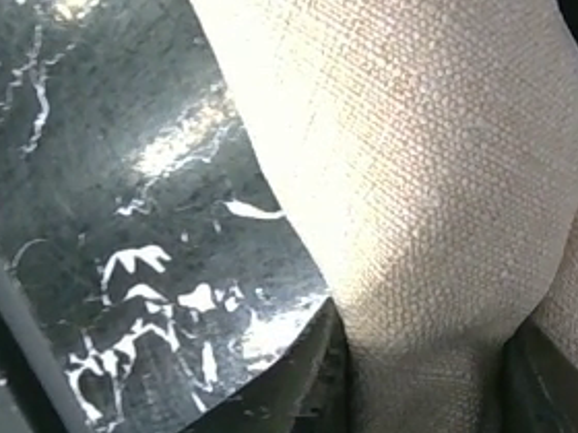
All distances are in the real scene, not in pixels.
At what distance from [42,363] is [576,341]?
0.732ft

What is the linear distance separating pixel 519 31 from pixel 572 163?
0.068ft

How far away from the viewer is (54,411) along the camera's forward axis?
0.307 meters

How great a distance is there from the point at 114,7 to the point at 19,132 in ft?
0.220

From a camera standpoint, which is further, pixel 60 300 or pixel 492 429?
pixel 60 300

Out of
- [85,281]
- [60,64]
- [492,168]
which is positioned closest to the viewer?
[492,168]

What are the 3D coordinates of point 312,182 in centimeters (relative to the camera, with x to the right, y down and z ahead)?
(0.4, -0.5, 11.4)

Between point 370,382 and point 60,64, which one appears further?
point 60,64

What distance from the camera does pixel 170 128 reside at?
0.208 meters

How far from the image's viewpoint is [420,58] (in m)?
0.104

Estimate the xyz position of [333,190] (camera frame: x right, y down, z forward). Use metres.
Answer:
(0.006, -0.004, 0.112)

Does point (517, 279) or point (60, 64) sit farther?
point (60, 64)

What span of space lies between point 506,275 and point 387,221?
0.061 feet

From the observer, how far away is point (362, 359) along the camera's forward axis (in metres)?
0.119

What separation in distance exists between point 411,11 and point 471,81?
0.039ft

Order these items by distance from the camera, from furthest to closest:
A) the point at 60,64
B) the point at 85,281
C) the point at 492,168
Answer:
the point at 85,281 > the point at 60,64 > the point at 492,168

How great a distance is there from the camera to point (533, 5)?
0.108 m

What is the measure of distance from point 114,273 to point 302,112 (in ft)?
0.488

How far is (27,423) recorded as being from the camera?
320 millimetres

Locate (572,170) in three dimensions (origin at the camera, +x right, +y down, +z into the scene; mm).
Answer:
(41, -7, 111)

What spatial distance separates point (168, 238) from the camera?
0.735 feet

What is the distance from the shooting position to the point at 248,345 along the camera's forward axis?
216 millimetres

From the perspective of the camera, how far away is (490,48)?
10.4 cm
